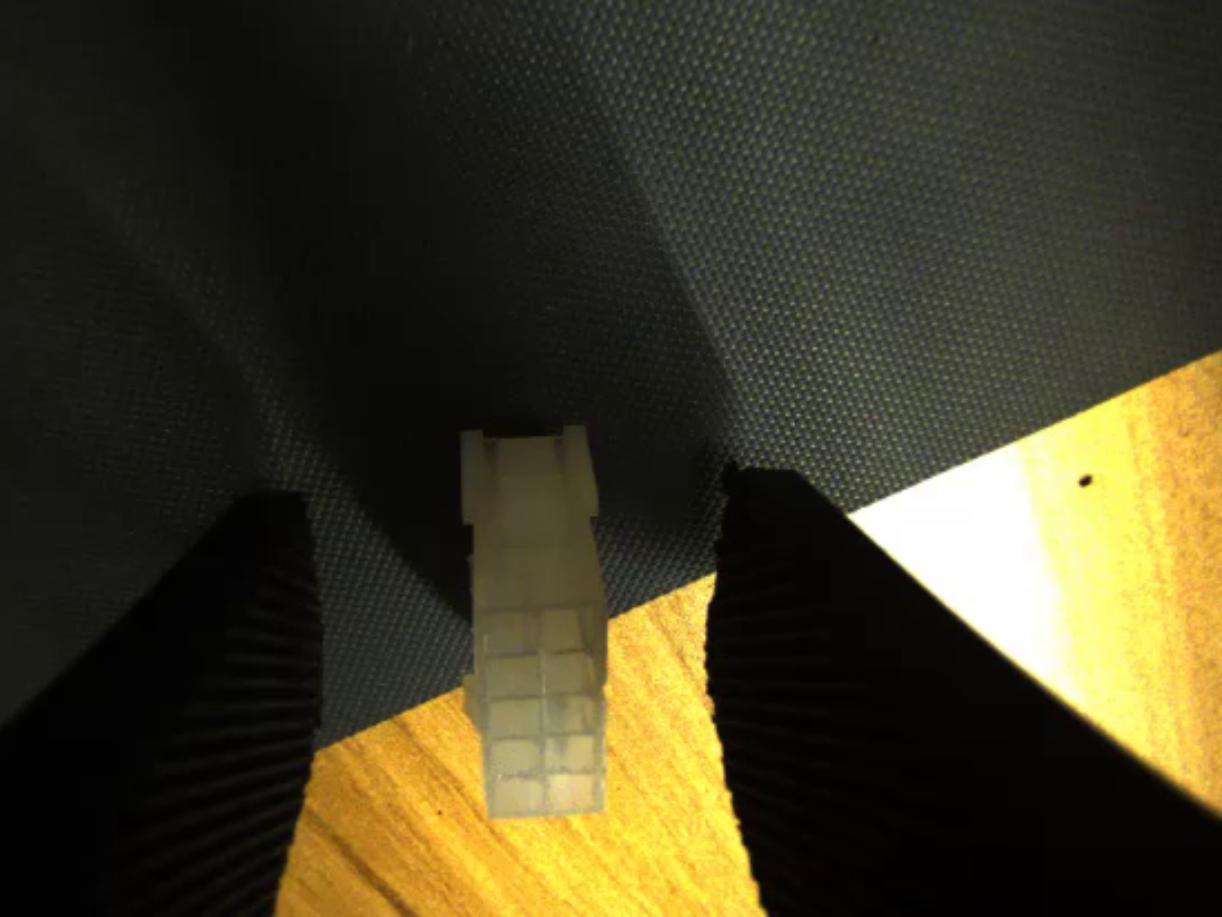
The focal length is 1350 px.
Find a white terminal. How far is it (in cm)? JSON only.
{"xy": [517, 610], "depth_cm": 10.8}
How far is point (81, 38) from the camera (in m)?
0.111
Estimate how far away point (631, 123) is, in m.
0.117
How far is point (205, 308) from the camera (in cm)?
12.3
